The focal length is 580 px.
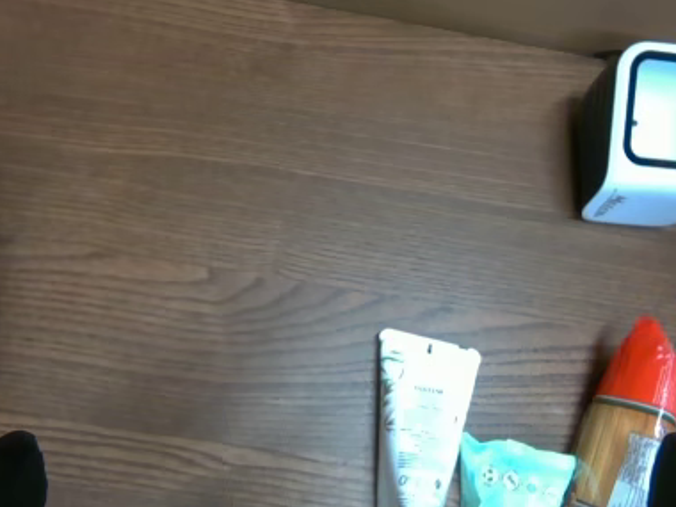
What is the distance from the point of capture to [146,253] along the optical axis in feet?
1.433

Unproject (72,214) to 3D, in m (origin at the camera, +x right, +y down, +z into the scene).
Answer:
(-0.203, -0.030, 0.440)

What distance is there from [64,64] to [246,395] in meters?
0.312

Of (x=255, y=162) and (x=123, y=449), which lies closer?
(x=123, y=449)

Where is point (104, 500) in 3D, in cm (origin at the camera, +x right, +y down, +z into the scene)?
(-15.6, 16.5, 38.2)

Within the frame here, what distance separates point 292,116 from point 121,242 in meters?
0.171

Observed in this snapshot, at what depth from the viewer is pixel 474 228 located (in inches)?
18.51

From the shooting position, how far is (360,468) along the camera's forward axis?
1.326ft

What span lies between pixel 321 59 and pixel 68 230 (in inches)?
9.91

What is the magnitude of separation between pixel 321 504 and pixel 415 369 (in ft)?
0.372

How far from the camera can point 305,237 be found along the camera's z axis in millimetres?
453

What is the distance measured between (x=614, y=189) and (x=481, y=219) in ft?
0.333

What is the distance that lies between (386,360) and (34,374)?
0.248 metres

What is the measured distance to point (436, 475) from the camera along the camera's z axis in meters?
0.368

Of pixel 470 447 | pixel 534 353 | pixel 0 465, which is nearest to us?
pixel 0 465

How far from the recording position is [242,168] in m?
0.466

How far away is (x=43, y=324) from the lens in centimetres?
41.3

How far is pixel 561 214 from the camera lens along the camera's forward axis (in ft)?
1.582

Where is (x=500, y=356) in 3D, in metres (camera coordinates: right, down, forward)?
(0.124, 0.079, 0.439)

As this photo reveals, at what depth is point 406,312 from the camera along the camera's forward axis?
0.443m

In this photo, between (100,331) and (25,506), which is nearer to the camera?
(25,506)

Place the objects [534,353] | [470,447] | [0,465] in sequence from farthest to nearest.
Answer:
[534,353] → [470,447] → [0,465]
